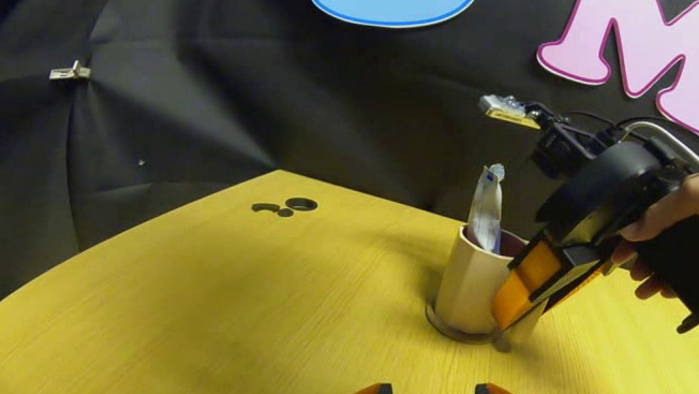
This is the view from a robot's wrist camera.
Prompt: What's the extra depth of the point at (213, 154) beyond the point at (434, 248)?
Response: Roughly 6.4 inches.

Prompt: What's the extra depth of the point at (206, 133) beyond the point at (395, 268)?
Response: Roughly 8.4 inches.

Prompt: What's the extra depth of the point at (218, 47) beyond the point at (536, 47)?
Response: Roughly 6.1 inches.

